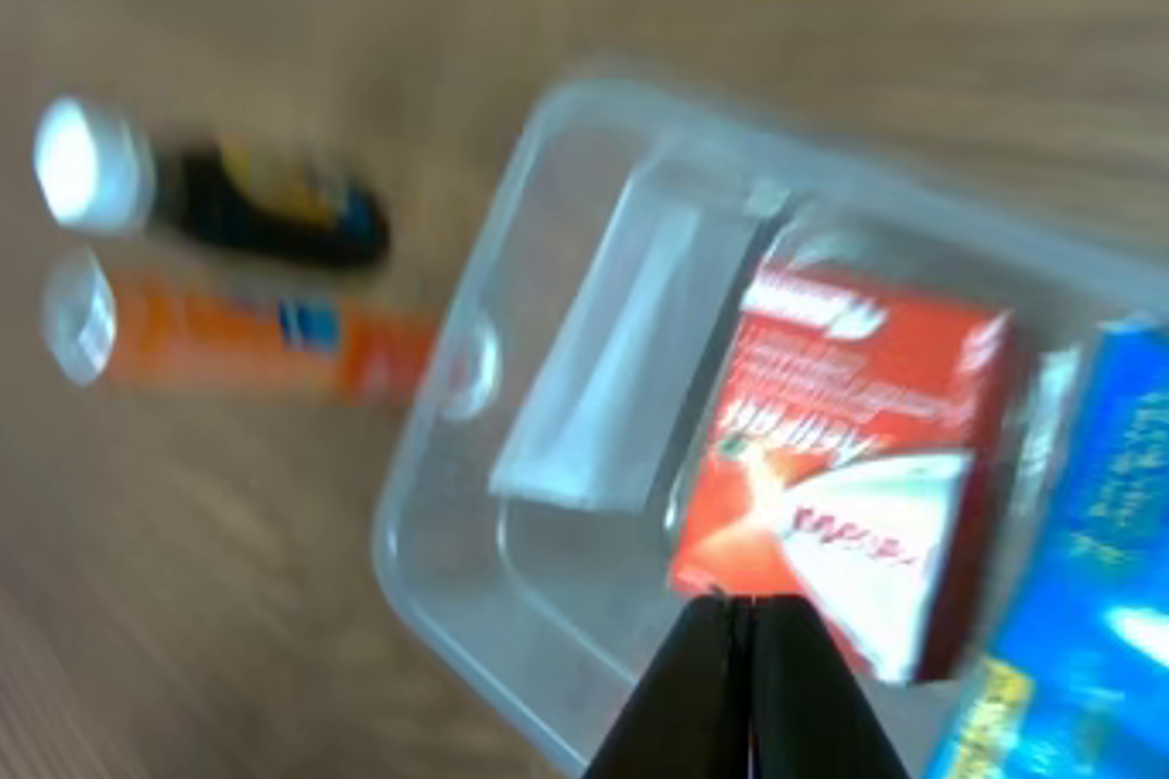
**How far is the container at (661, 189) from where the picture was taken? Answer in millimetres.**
345 millimetres

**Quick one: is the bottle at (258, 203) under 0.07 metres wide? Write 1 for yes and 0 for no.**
1

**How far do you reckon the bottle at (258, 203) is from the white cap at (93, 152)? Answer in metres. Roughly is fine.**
0.05 metres

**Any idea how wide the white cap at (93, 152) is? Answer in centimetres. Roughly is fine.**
3 centimetres

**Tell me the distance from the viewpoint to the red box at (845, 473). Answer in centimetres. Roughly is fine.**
25 centimetres

